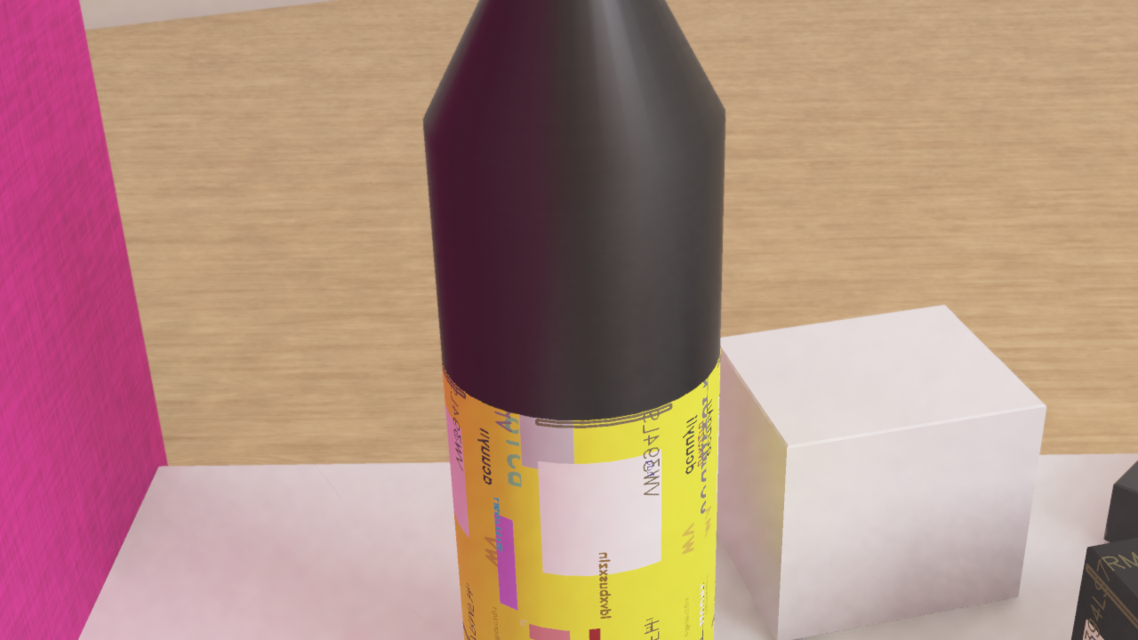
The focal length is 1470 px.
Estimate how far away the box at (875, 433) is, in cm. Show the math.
Actual size ≈ 12.1 cm
Edges: (859, 317), (903, 618)
Size in the image = √((903 - 859)² + (618 - 317)²) = 304 px
Distance = focal length · actual size / size in the image = 1470 · 12.1 / 304 = 58.5 cm
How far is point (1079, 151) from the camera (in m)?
2.554
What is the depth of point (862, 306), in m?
2.082
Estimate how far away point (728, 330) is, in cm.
203.2
